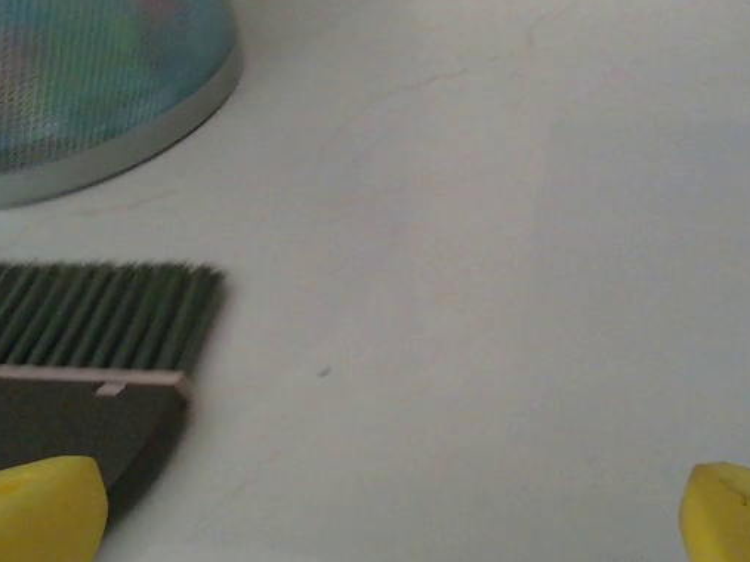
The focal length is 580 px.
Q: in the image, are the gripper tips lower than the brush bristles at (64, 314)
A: Yep.
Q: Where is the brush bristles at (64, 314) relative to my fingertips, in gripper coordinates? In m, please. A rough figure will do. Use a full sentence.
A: The hand-frame displacement from the fingertips to the brush bristles at (64, 314) is 0.12 metres left, 0.03 metres down and 0.11 metres forward.
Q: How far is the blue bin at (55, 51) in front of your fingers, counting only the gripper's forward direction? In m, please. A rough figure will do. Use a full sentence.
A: Counting only the direction the gripper points, the blue bin at (55, 51) is ahead of the jaw tips by 0.18 metres.
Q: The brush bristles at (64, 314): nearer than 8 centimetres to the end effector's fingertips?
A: Nope.
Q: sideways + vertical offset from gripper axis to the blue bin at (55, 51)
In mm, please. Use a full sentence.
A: The in-plane displacement from the gripper axis to the blue bin at (55, 51) amounts to 136 millimetres left and 51 millimetres up.
